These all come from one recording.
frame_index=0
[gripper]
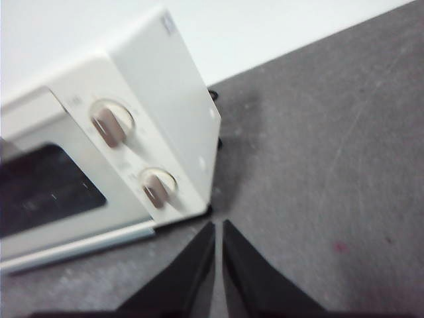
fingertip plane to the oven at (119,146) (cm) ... 15.3
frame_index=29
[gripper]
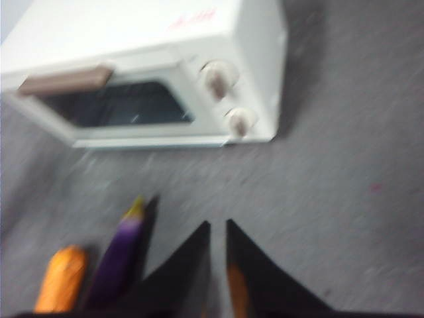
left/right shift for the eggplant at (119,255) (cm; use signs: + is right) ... -12.4
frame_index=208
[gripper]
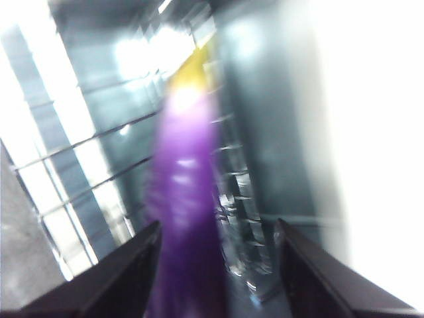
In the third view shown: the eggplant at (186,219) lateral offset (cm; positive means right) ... -1.6
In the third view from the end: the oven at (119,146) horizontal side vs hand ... left
